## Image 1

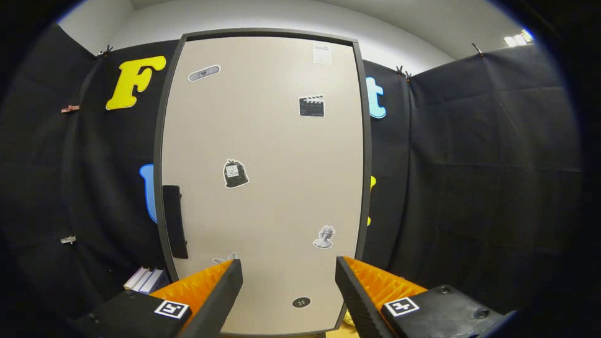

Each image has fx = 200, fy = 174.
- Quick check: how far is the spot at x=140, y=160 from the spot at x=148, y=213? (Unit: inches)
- 10.5 inches
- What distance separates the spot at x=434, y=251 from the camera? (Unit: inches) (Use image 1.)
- 31.9 inches
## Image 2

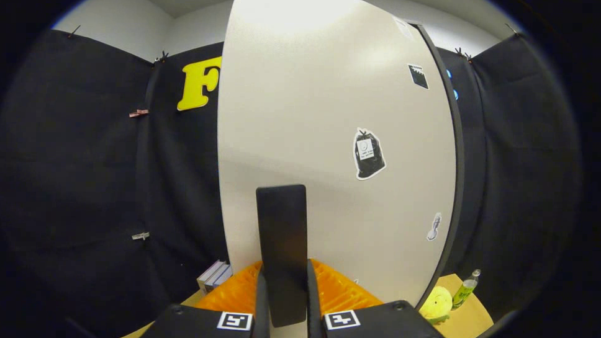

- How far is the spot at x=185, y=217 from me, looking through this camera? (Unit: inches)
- 31.8 inches
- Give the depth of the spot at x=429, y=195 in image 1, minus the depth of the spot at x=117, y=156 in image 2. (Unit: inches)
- 9.2 inches
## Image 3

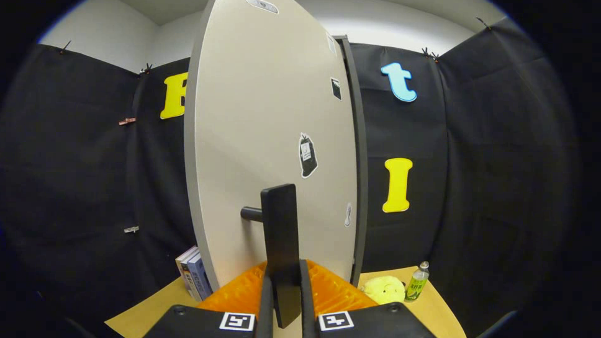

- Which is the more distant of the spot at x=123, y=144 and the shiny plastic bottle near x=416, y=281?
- the spot at x=123, y=144
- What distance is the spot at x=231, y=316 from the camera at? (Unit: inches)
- 2.4 inches
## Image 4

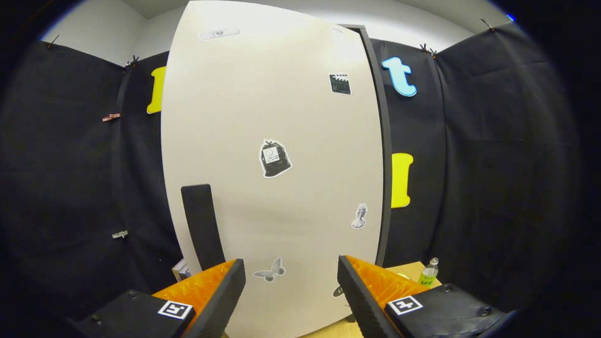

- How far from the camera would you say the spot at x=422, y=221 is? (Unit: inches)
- 37.2 inches
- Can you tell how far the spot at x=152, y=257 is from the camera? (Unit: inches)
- 30.9 inches
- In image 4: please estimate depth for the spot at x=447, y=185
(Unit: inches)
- 35.1 inches
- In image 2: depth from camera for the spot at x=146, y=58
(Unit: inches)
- 31.3 inches
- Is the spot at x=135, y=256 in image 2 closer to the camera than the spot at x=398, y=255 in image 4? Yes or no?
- yes
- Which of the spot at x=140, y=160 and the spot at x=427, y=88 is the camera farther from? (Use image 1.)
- the spot at x=427, y=88
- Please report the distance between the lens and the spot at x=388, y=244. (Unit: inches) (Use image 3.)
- 37.6 inches
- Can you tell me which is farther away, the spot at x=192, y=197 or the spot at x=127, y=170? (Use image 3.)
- the spot at x=127, y=170
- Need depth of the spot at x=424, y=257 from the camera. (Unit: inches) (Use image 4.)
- 38.1 inches
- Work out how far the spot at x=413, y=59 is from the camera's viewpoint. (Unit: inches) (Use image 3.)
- 34.6 inches
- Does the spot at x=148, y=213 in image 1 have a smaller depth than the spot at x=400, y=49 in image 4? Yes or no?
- yes
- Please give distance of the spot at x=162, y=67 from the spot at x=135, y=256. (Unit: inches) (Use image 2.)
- 47.7 inches
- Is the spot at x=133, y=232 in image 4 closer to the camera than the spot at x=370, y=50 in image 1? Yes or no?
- yes
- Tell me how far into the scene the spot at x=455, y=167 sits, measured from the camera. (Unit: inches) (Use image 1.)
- 30.1 inches
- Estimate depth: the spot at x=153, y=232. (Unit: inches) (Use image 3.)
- 34.3 inches
